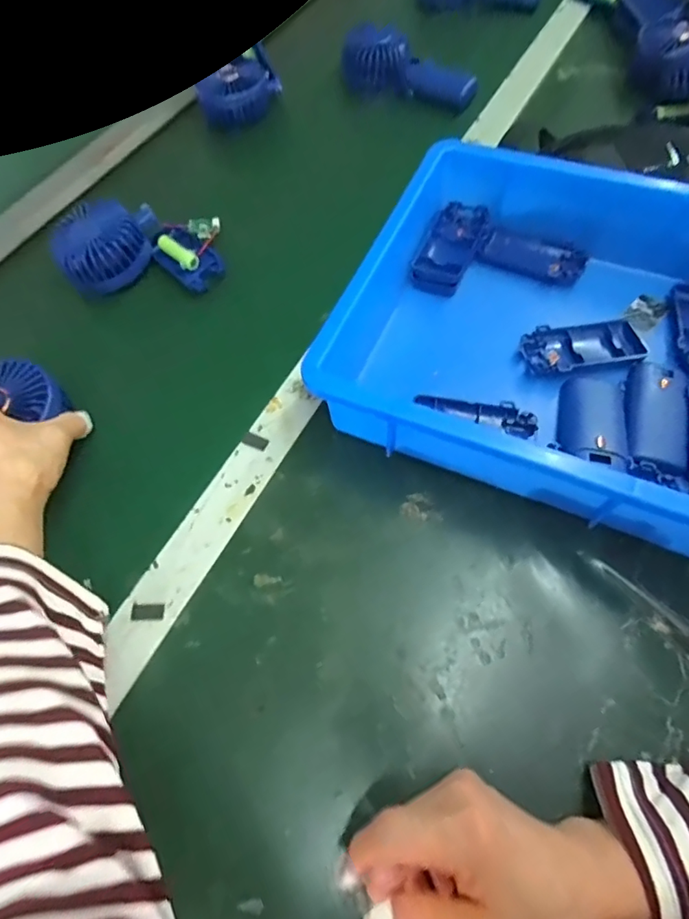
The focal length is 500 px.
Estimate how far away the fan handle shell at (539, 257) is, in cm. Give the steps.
Endpoints: (482, 244), (582, 272)
Physical size: about 9.8 cm
Size in the image = sqrt((582 - 482)^2 + (272 - 244)^2) = 104 px
Distance = focal length * physical size / size in the image = 500 * 9.8 / 104 = 47.1 cm
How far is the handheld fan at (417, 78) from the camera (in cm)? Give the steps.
Endpoints: (341, 55), (478, 83)
Physical size: about 17.8 cm
Size in the image = sqrt((478 - 341)^2 + (83 - 55)^2) = 140 px
Distance = focal length * physical size / size in the image = 500 * 17.8 / 140 = 63.6 cm
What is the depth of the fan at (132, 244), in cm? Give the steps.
Endpoints: (51, 238), (220, 232)
Physical size: about 16.7 cm
Size in the image = sqrt((220 - 51)^2 + (238 - 232)^2) = 169 px
Distance = focal length * physical size / size in the image = 500 * 16.7 / 169 = 49.4 cm
